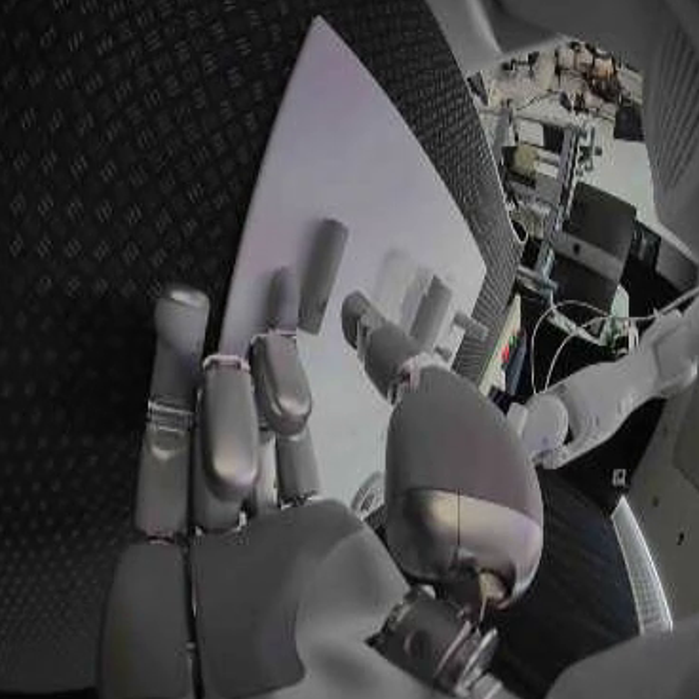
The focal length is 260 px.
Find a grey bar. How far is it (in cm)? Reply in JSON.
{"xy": [327, 270], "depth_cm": 12.8}
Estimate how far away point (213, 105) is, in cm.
7.9
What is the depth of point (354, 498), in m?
0.314
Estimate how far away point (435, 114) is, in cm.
16.0
